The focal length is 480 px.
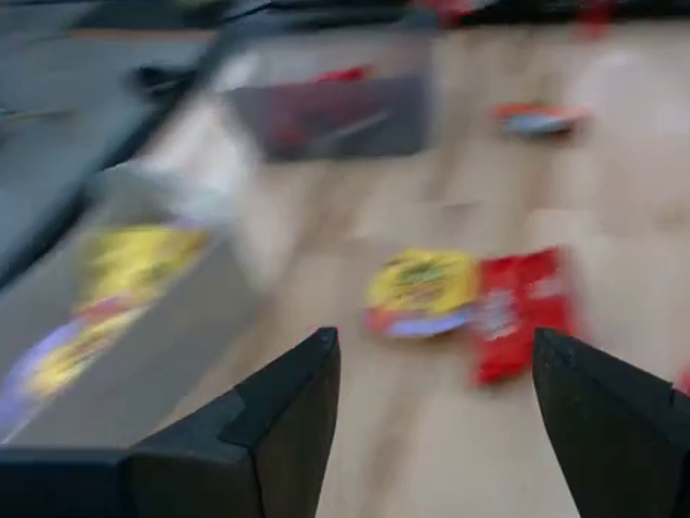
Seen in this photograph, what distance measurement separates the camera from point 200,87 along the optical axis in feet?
1.953

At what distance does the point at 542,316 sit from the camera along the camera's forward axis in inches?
10.83

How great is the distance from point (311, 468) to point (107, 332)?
276 mm

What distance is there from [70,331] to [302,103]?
237 mm

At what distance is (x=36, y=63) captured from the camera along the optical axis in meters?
3.092

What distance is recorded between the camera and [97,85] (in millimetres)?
2716

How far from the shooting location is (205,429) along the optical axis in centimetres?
6.4

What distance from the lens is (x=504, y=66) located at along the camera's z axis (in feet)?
1.573

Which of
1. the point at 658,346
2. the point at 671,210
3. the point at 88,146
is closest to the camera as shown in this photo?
the point at 658,346

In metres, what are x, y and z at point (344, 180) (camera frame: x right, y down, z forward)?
(0.000, -0.068, 0.426)

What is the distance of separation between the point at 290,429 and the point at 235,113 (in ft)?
1.305

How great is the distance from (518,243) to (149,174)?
27.2cm

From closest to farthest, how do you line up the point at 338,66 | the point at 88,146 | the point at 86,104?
1. the point at 338,66
2. the point at 88,146
3. the point at 86,104

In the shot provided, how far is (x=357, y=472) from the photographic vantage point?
0.875 ft

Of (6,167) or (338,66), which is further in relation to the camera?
(6,167)

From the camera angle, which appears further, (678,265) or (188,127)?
(188,127)

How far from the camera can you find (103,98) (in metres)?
2.612

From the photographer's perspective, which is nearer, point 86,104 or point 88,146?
point 88,146

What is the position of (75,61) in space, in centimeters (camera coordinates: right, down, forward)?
(-156.8, -115.2, 297.7)

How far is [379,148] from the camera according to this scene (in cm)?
42.5

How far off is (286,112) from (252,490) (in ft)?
1.275

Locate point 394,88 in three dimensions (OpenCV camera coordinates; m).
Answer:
(0.040, -0.133, 0.375)

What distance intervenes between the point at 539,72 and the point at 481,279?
269mm
